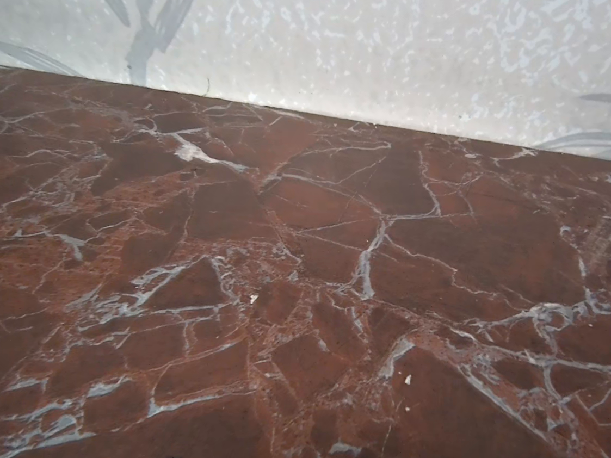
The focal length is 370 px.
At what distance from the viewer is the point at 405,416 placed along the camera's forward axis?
0.17 meters

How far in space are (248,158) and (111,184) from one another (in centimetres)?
10.6

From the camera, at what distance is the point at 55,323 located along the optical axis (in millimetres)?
219

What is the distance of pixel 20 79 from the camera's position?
43.3 centimetres

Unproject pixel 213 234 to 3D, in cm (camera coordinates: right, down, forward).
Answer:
(-6.1, 0.5, 27.2)

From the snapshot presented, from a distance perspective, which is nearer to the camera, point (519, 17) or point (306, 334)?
point (306, 334)

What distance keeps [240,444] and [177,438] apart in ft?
0.10

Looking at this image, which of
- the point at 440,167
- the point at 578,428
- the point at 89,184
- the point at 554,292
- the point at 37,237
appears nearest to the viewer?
the point at 578,428

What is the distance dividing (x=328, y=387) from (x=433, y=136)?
0.951ft

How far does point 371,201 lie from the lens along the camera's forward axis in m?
0.30

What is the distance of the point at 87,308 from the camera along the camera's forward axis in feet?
0.74

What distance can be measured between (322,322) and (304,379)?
3.6cm

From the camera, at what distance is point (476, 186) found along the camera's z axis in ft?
1.06

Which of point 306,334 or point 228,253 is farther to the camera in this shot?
point 228,253

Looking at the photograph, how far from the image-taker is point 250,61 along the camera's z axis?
1.449ft

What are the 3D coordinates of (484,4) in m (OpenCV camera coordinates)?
(0.179, -0.205, 0.357)

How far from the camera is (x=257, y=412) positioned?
0.18 meters

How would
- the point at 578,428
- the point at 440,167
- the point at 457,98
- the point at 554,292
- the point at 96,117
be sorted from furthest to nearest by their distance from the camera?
the point at 457,98 > the point at 96,117 > the point at 440,167 > the point at 554,292 > the point at 578,428

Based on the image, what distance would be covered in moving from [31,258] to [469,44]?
41.2cm

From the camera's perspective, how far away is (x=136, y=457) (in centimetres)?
16.7

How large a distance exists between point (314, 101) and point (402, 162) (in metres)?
0.15

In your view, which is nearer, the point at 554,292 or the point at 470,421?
the point at 470,421

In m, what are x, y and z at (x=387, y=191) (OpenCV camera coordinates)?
(0.072, -0.029, 0.313)
